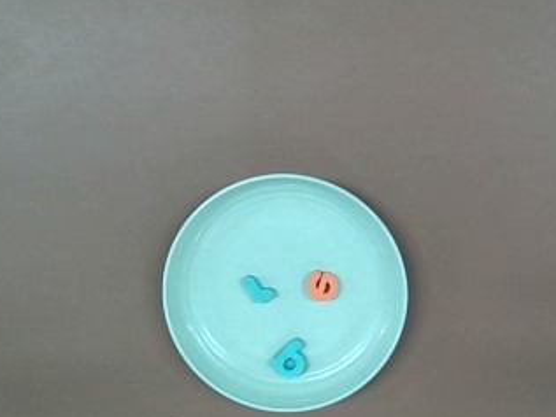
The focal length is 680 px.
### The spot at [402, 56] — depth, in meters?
Approximately 0.542 meters.

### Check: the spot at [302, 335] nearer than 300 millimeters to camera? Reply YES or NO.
NO.

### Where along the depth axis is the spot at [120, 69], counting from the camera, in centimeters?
Approximately 57.5 centimeters.

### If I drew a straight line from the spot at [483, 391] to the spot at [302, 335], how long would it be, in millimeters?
Approximately 164 millimeters.

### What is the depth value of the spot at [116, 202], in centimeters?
Approximately 58.9 centimeters.

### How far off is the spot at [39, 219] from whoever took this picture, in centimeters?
Approximately 60.0 centimeters.

